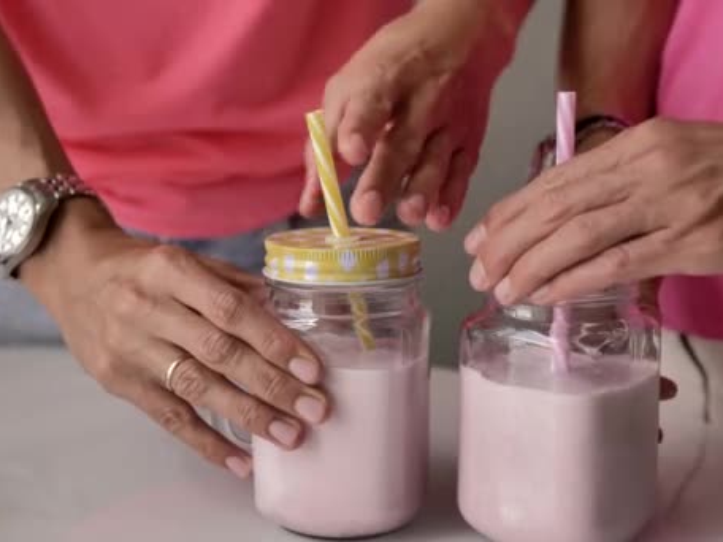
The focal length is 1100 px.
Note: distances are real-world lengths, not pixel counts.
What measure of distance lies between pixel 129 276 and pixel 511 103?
0.99 m

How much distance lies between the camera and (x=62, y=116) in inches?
41.3

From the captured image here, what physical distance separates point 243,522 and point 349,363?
14 cm

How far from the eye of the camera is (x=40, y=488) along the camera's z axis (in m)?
0.79

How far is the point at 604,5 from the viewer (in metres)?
0.99

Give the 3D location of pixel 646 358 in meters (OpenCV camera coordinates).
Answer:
(0.18, 0.06, 0.69)

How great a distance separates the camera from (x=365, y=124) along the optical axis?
75cm

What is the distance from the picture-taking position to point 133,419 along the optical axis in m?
0.93

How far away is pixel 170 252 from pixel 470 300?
96 cm

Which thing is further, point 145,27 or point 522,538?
point 145,27

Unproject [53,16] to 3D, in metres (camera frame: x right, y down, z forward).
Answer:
(-0.28, -0.23, 1.01)

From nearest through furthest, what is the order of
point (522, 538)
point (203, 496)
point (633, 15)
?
point (522, 538), point (203, 496), point (633, 15)

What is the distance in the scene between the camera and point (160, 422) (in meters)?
0.78

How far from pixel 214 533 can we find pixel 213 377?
0.10 m

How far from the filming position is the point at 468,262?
1.64m

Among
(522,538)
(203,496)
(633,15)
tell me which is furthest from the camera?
(633,15)

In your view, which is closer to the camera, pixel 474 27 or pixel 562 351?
pixel 562 351

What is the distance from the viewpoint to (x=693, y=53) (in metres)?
0.94

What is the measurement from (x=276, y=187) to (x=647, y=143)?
0.54 m

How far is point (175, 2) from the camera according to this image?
3.34ft

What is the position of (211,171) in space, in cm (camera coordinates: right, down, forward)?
(-14, -10, 107)

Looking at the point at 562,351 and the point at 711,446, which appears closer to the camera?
the point at 562,351

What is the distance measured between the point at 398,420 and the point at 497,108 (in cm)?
103
